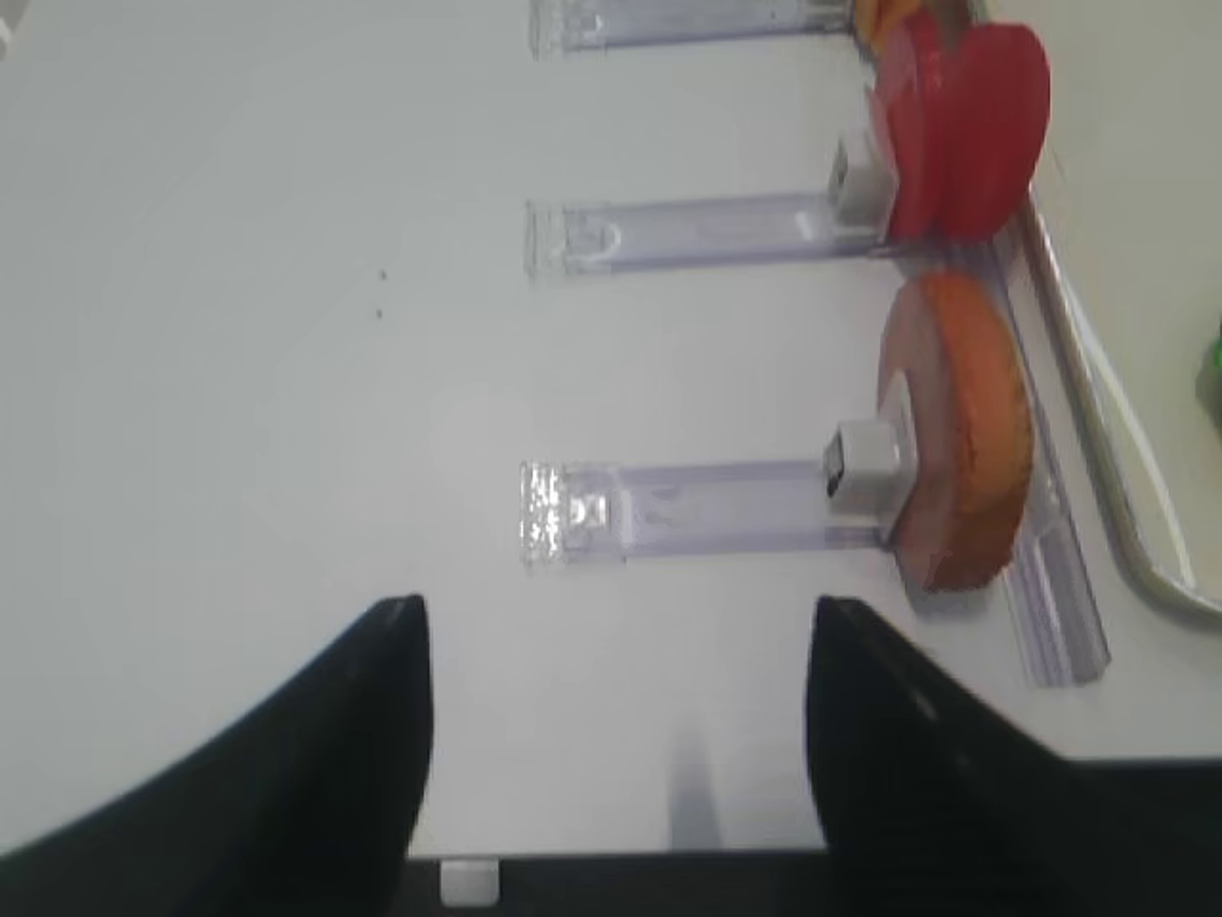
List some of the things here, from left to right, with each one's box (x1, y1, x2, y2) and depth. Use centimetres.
1. clear plastic strip: [521, 462, 880, 567], 33.7 cm
2. clear plastic strip: [525, 193, 895, 279], 39.9 cm
3. white plastic block: [823, 374, 918, 541], 29.1 cm
4. white plastic block: [829, 130, 899, 237], 36.0 cm
5. red round object: [874, 10, 949, 241], 32.7 cm
6. orange round sponge: [878, 273, 1035, 592], 24.7 cm
7. red round object: [936, 25, 1050, 241], 31.5 cm
8. clear plastic strip: [947, 246, 1111, 688], 30.2 cm
9. beige tray: [985, 0, 1222, 615], 37.8 cm

